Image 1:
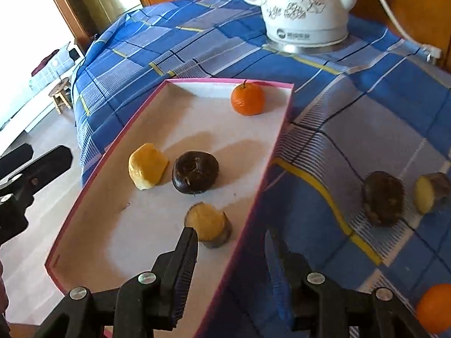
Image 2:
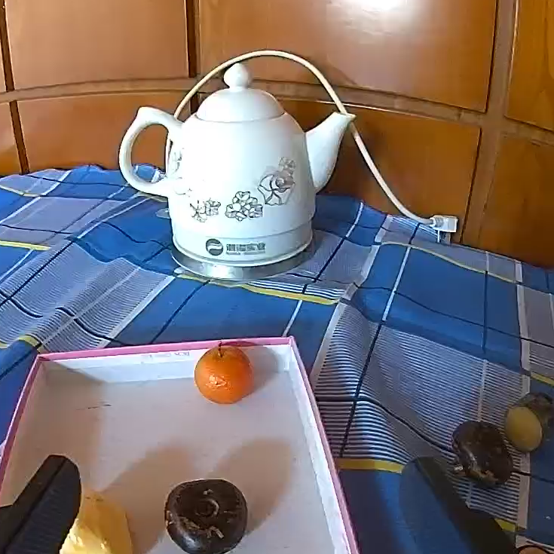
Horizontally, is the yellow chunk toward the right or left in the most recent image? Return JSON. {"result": "left"}
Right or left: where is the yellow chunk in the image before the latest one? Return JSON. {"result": "left"}
